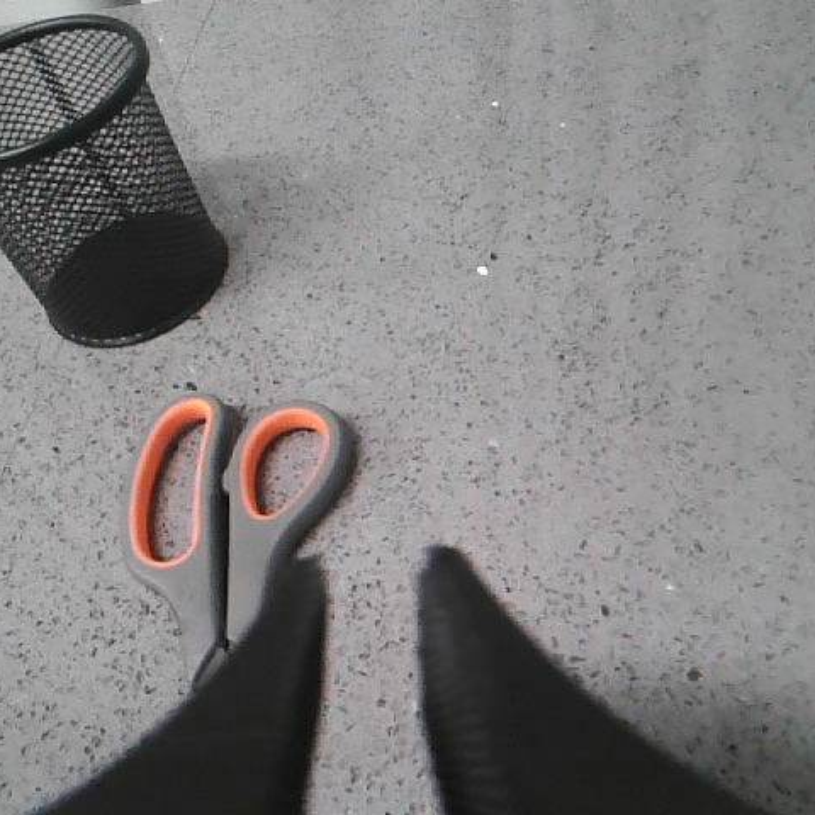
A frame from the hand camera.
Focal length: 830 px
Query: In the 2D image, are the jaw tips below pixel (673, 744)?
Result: no
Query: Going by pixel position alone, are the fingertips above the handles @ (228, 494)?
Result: no
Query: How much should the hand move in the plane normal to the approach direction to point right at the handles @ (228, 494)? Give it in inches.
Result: 1.9 inches left, 2.3 inches down
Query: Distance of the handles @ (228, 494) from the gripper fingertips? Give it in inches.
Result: around 6.6 inches
